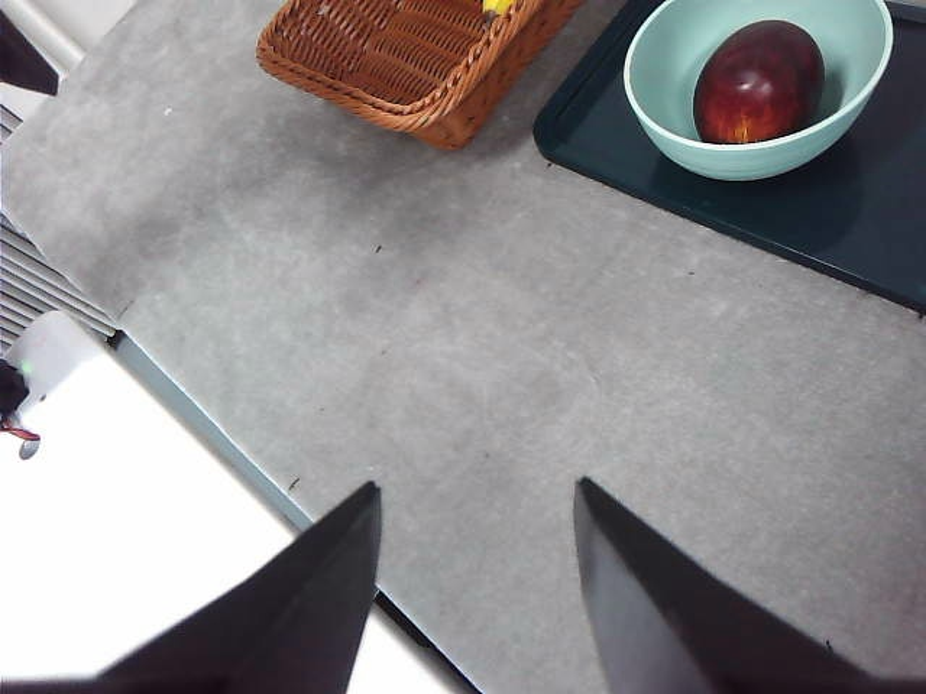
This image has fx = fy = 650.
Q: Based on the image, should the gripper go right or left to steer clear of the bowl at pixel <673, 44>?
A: left
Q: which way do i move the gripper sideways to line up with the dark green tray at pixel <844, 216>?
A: right
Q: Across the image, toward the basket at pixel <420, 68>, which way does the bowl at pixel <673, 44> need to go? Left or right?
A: left
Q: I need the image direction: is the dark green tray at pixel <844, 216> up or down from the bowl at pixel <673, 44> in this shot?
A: down
